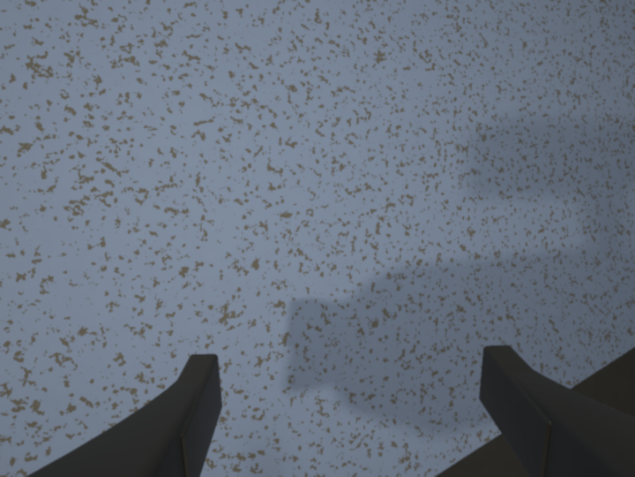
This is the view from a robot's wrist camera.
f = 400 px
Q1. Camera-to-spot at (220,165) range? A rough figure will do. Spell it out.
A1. Six inches

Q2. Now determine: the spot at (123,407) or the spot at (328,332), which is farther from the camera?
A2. The spot at (328,332)

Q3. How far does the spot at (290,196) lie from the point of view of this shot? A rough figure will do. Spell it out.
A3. Seven inches

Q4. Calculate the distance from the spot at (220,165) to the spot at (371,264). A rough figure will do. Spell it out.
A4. Three inches

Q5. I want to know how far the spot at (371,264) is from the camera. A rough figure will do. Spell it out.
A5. Seven inches

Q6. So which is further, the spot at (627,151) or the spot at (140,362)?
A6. The spot at (627,151)

